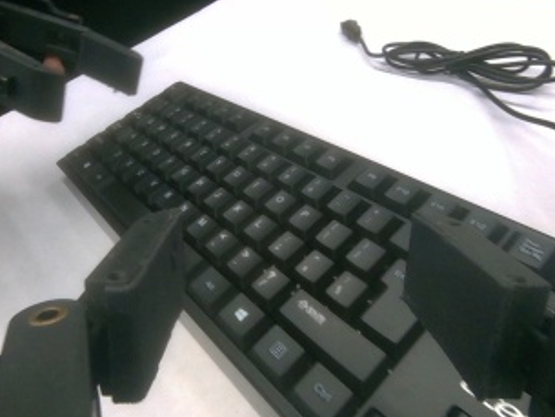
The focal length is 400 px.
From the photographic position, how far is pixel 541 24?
1.064 feet

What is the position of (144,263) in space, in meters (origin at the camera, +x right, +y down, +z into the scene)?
(-0.025, 0.010, 0.073)

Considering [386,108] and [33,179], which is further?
[33,179]

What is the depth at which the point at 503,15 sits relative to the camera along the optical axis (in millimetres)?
349

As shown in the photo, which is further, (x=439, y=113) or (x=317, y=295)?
(x=439, y=113)

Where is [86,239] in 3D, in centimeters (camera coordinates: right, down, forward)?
(-12.8, 2.1, 25.8)

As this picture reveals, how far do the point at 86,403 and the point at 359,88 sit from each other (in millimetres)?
308

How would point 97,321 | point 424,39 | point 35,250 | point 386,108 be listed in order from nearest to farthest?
point 97,321, point 35,250, point 386,108, point 424,39

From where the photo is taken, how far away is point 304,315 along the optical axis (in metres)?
0.166

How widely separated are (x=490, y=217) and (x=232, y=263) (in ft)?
0.392

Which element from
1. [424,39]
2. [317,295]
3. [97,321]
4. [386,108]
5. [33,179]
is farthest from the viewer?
[424,39]

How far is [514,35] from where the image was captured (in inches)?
12.68

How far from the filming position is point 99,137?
31.2 cm

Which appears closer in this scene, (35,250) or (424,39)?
(35,250)

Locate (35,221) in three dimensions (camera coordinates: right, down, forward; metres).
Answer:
(-0.179, 0.009, 0.284)

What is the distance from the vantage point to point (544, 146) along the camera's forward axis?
0.232 m

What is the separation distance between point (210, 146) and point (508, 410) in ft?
0.706

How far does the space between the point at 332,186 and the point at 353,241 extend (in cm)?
3.7

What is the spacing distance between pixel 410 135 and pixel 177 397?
0.208 meters

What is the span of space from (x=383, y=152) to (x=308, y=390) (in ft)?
0.536

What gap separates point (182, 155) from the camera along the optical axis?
268mm

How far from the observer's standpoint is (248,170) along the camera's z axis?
9.71 inches

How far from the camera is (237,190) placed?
0.763 feet
